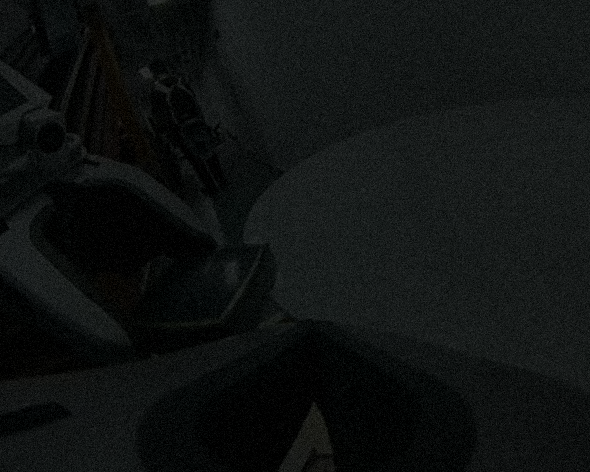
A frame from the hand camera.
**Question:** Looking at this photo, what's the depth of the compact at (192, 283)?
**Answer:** 14.2 cm

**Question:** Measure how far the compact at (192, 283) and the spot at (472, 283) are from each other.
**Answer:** 15.5 cm

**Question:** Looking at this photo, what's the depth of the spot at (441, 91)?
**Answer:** 65.9 cm

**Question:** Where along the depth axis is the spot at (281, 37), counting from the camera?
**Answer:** 147.9 cm

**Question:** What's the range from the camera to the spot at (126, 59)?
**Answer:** 380.0 cm

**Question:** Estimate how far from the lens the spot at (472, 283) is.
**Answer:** 14.5 cm

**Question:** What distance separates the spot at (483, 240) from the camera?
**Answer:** 16.8 cm

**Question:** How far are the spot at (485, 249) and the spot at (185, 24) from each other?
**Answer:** 531.4 cm

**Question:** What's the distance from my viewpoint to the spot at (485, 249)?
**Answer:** 16.0 cm

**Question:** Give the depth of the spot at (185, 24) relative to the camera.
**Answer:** 368.7 cm

